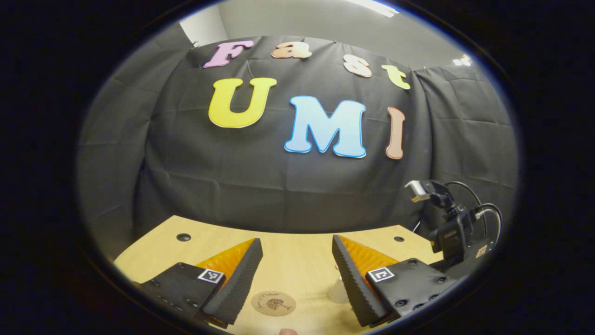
- What is the depth value of the spot at pixel (373, 77)? Measure in cm.
- 74.6 centimetres.
- What is the distance between the camera and the spot at pixel (369, 231)? Measure in cm.
- 66.1 centimetres.
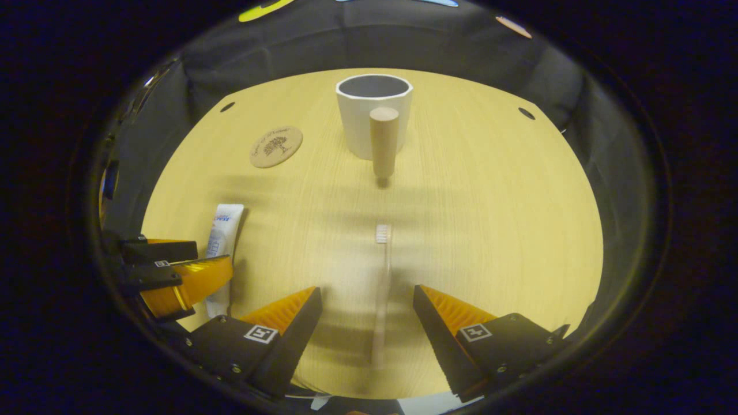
- What is the depth value of the spot at pixel (475, 225)? Measure in cm.
- 18.5 centimetres.
- What is the distance between the camera and the spot at pixel (422, 116)? Measure in cm.
- 25.5 centimetres.
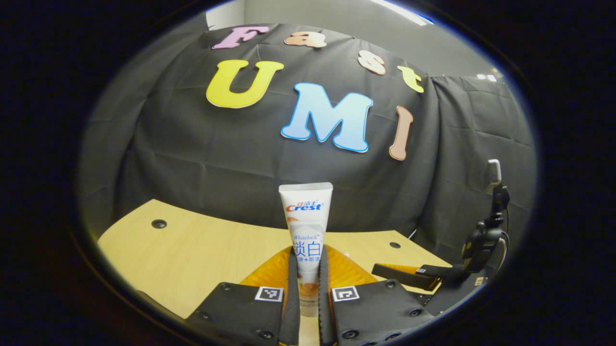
- What is the depth value of the spot at pixel (241, 214)? Measure in cm.
- 63.2 centimetres.
- What is the distance between the camera and the spot at pixel (228, 193)? Measure in cm.
- 61.4 centimetres.
